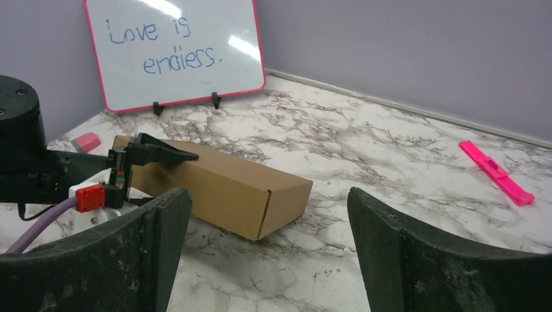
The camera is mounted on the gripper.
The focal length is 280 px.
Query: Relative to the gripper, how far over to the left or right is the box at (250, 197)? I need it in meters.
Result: left by 0.027 m
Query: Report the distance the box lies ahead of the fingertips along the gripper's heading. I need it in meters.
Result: 0.096 m
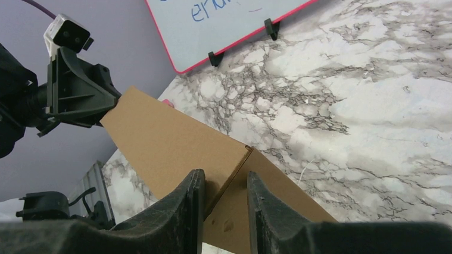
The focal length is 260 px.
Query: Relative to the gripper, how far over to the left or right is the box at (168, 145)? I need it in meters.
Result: left by 0.046 m
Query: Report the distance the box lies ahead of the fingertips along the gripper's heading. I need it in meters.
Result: 0.044 m
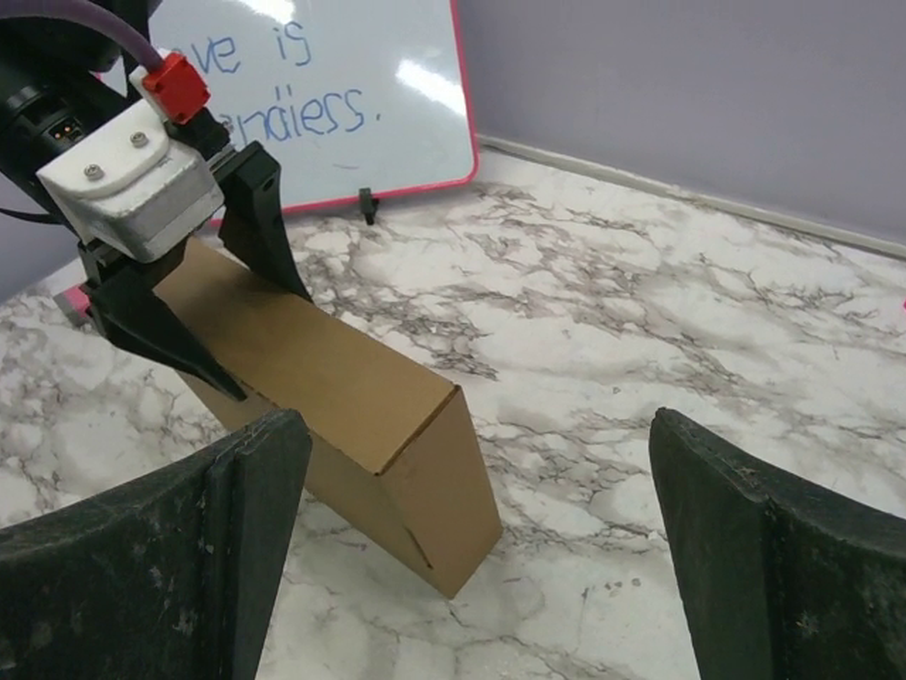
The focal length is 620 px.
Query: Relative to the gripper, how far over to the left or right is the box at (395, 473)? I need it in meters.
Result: left by 0.043 m
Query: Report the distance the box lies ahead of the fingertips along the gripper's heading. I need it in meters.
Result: 0.060 m
